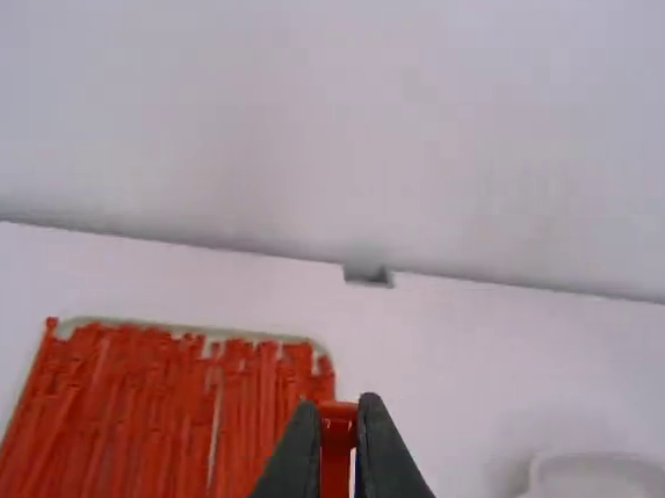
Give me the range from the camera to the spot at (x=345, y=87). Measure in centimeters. 44.1 centimeters
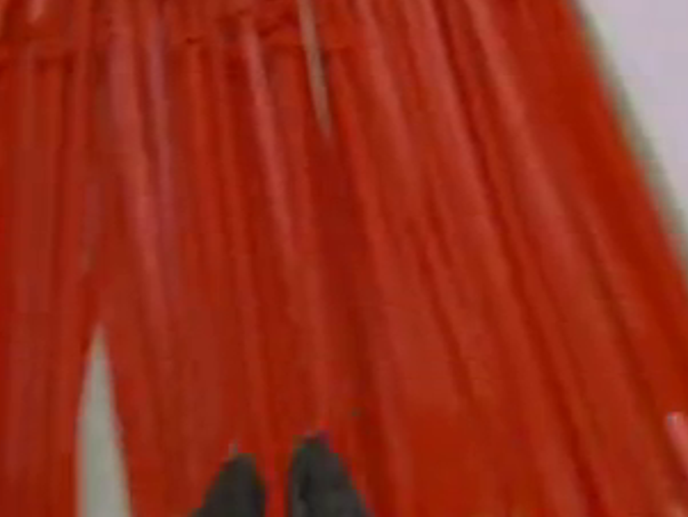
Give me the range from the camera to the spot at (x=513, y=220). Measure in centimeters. 29.8 centimeters
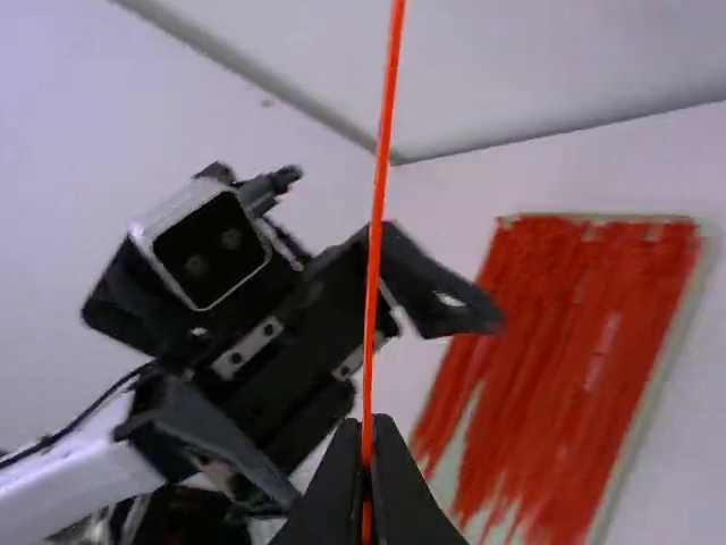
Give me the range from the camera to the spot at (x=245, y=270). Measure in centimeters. 18.6 centimeters
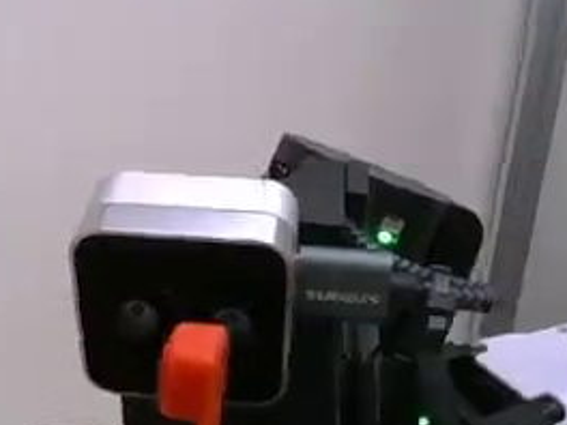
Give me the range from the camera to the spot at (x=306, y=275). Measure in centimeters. 16.5 centimeters
